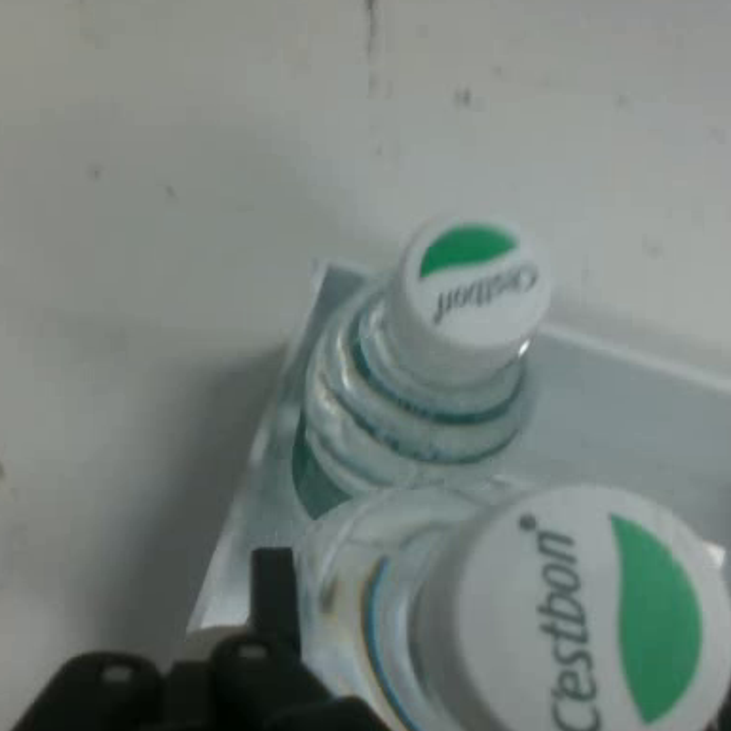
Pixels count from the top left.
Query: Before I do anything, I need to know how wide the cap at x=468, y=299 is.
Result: Around 3.0 cm
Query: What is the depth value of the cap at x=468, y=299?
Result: Around 23.6 cm
